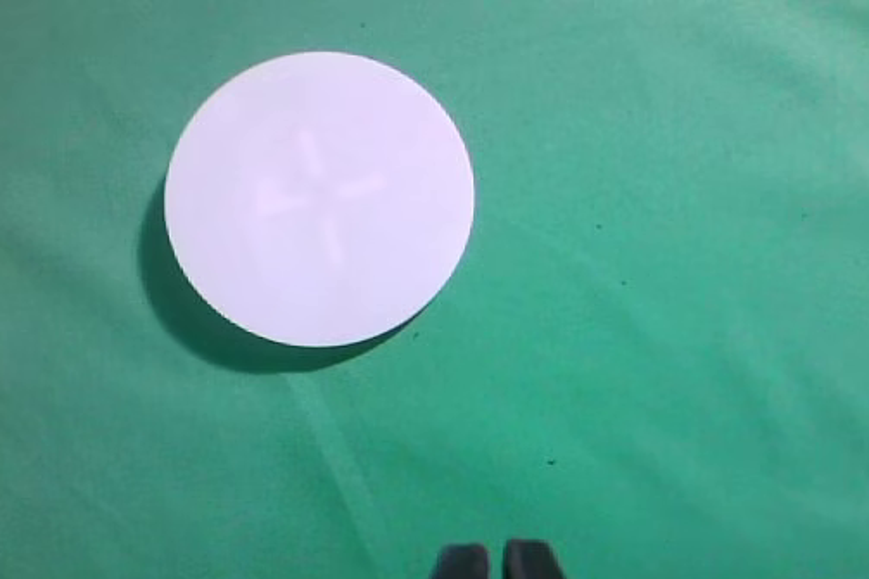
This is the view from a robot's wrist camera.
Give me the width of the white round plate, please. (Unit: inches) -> 4.7 inches
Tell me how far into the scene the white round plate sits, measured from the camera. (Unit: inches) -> 13.0 inches
